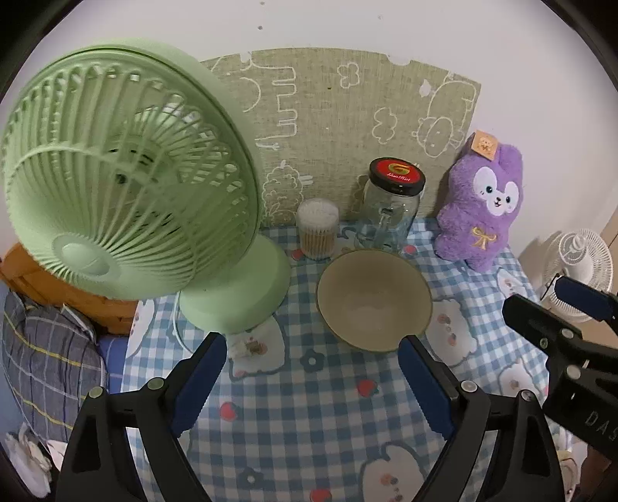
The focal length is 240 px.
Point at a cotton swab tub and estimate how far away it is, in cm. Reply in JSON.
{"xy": [318, 228], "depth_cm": 30.3}
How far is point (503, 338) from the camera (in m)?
0.261
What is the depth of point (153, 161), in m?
0.074
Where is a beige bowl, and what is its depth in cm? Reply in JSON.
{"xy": [374, 299], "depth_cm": 27.8}
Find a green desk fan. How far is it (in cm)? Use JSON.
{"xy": [128, 174], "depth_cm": 6.7}
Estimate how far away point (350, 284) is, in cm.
27.4
